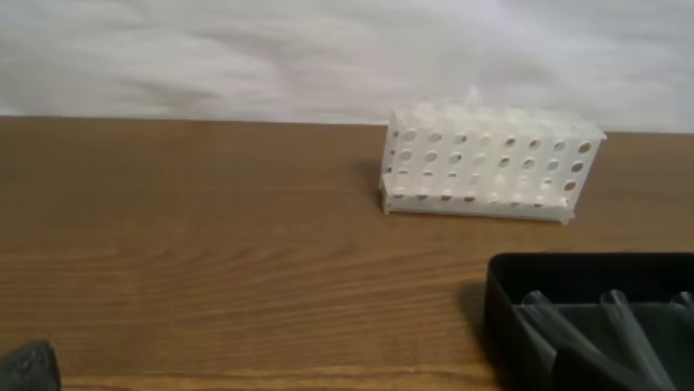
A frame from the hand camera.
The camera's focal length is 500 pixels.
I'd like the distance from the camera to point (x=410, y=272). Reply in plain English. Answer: The z-distance from the camera to point (x=410, y=272) is 16.0in.
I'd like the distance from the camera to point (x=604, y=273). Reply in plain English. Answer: The z-distance from the camera to point (x=604, y=273) is 15.2in.
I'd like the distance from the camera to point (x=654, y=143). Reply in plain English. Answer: The z-distance from the camera to point (x=654, y=143) is 27.7in.
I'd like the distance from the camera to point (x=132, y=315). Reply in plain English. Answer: The z-distance from the camera to point (x=132, y=315) is 13.0in.
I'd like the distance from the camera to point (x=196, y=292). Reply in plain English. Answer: The z-distance from the camera to point (x=196, y=292) is 14.0in.
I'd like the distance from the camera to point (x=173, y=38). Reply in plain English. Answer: The z-distance from the camera to point (x=173, y=38) is 21.8in.
